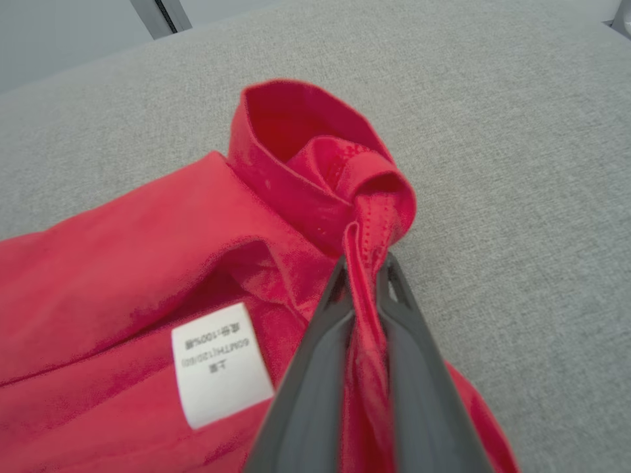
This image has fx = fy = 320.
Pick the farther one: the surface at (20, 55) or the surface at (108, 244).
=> The surface at (20, 55) lies farther out.
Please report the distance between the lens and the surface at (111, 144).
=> Maybe 213 mm.
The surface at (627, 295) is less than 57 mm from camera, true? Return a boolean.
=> false
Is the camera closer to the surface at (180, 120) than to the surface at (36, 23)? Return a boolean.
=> true
